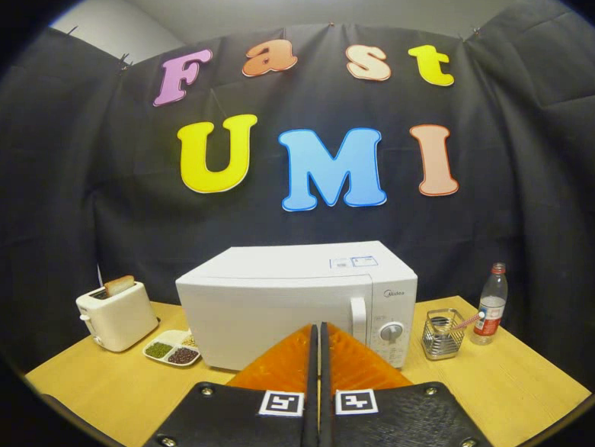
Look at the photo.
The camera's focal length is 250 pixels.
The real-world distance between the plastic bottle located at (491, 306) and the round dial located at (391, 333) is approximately two hundred thirty-six millimetres.
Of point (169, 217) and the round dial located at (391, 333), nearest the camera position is the round dial located at (391, 333).
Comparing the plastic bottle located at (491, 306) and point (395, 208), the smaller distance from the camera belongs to the plastic bottle located at (491, 306).
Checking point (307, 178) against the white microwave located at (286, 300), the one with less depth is the white microwave located at (286, 300).
